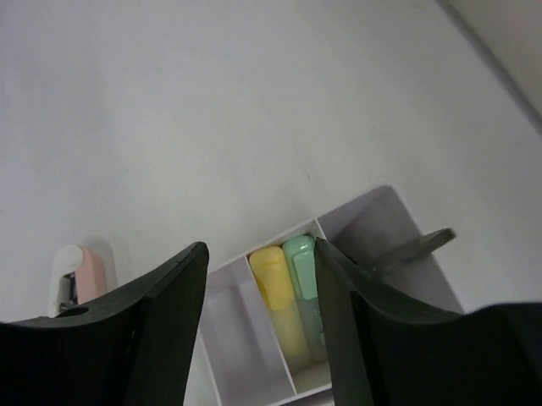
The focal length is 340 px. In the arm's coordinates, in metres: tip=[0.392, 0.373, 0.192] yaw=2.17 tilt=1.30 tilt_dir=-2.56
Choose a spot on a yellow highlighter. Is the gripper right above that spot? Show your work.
Yellow highlighter: at (268, 261)
Where the gripper would land: (260, 283)
Error right in the image ≈ 0.005 m
Error up in the image ≈ 0.013 m
Image right, in the arm's axes = (cos(yaw), sin(yaw)) = (cos(2.17), sin(2.17)) = (-0.564, 0.826)
Image up, in the arm's axes = (-sin(yaw), cos(yaw)) = (-0.826, -0.564)
Move = error right · image right + error up · image up = 0.005 · (-0.564, 0.826) + 0.013 · (-0.826, -0.564) = (-0.014, -0.003) m
Goal = tip + move = (0.392, 0.373) + (-0.014, -0.003) = (0.378, 0.370) m
Distance to move = √((-0.014)² + (-0.003)²) = 0.014 m
Lined up (within 0.02 m)? 0.014 < 0.02, so yes
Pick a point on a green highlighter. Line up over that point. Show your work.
Green highlighter: at (298, 249)
Where the gripper would land: (260, 283)
Error right in the image ≈ 0.026 m
Error up in the image ≈ 0.022 m
Image right, in the arm's axes = (cos(yaw), sin(yaw)) = (cos(2.17), sin(2.17)) = (-0.564, 0.826)
Image up, in the arm's axes = (-sin(yaw), cos(yaw)) = (-0.826, -0.564)
Move = error right · image right + error up · image up = 0.026 · (-0.564, 0.826) + 0.022 · (-0.826, -0.564) = (-0.033, 0.009) m
Goal = tip + move = (0.392, 0.373) + (-0.033, 0.009) = (0.359, 0.382) m
Distance to move = √((-0.033)² + 0.009²) = 0.034 m
Lined up before the move (within 0.02 m)? 0.034 ≥ 0.02, so no
